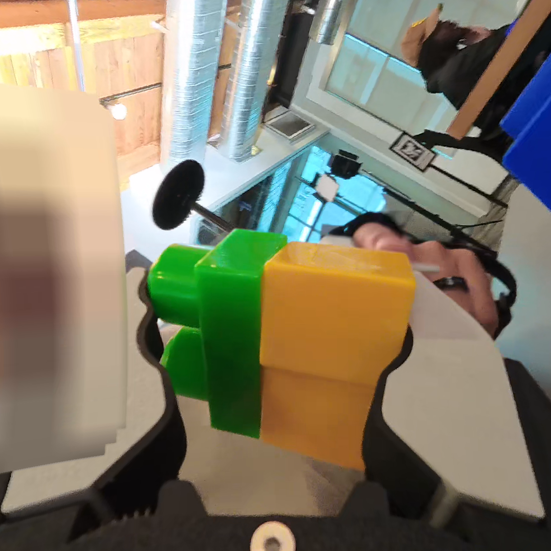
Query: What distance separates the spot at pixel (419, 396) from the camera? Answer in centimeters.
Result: 7.5 cm, roughly.
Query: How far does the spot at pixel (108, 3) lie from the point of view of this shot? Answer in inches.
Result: Roughly 105.1 in from the viewpoint.
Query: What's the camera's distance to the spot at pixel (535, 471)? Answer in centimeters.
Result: 6.0 cm.
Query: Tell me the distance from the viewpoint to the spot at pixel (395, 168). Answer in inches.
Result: I'd say 196.5 in.
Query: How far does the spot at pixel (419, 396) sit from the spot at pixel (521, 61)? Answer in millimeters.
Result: roughly 710 mm
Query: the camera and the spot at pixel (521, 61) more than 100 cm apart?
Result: no
